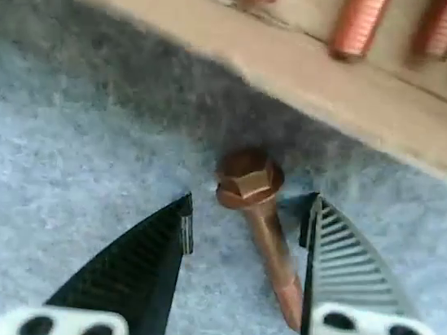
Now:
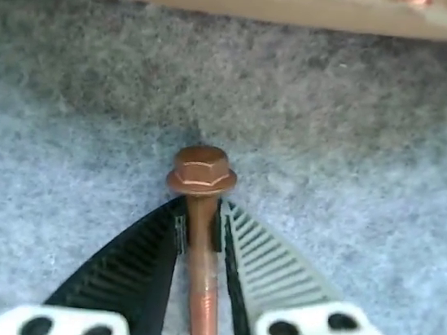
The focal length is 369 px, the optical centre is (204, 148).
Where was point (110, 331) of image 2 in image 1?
on the gripper
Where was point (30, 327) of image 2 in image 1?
on the gripper
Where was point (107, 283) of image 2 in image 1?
on the gripper
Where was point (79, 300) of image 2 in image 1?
on the gripper
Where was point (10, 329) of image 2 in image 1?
on the gripper
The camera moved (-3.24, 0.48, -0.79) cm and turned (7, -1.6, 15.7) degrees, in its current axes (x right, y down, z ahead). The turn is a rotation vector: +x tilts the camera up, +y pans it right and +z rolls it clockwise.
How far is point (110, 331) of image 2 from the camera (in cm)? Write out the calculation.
In image 1: it moves with the camera, so can't triangulate
Estimated depth ≈ 7.3 cm
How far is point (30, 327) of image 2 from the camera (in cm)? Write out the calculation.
In image 1: it moves with the camera, so can't triangulate
Estimated depth ≈ 7.3 cm
